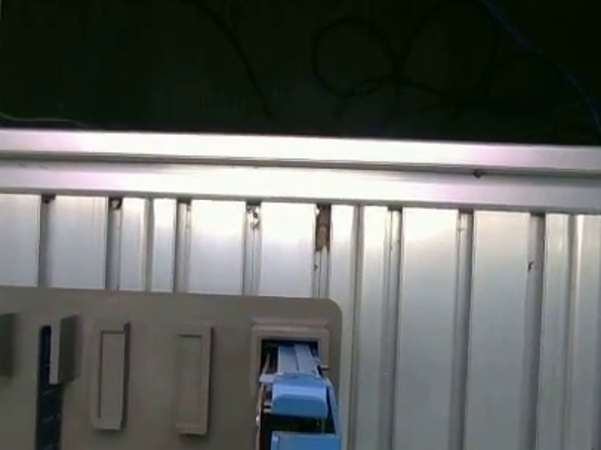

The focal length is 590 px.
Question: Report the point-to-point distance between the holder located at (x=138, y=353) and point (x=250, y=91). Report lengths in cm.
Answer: 94.2

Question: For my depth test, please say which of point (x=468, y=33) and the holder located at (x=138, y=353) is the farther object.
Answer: point (x=468, y=33)

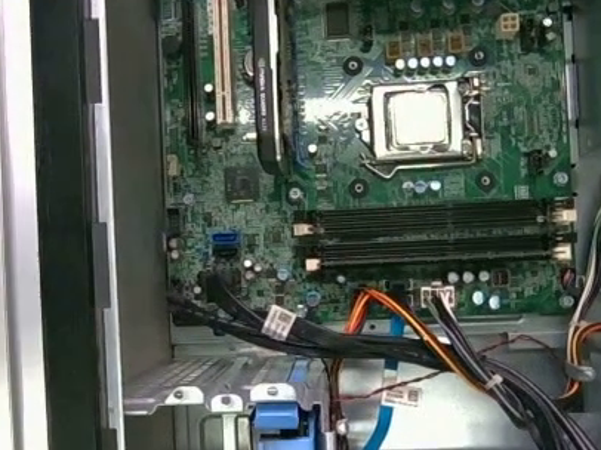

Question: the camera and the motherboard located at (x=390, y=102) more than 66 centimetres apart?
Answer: No

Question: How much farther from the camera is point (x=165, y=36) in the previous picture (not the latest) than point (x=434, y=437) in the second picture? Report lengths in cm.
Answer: 84.0

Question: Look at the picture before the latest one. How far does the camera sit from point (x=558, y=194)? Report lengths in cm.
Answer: 33.8

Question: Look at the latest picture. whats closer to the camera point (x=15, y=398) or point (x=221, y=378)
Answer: point (x=221, y=378)

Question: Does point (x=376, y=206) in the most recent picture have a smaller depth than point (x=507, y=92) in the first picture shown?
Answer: Yes

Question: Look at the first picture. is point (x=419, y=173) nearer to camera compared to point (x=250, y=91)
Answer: Yes

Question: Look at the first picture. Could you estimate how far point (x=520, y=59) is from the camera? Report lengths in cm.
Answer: 120.3

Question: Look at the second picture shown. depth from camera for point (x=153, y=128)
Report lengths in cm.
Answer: 35.6

